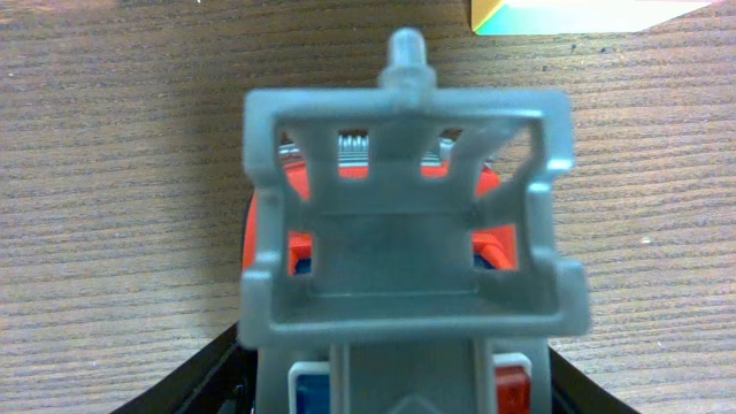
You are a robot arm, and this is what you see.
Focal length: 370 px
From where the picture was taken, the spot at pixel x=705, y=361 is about 13 cm away.
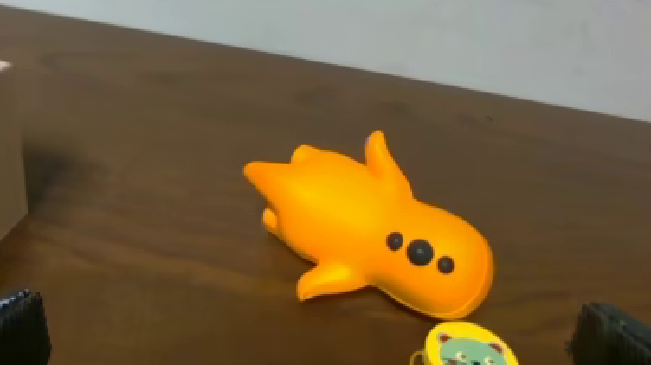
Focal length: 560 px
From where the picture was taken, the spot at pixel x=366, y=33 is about 60 cm away.
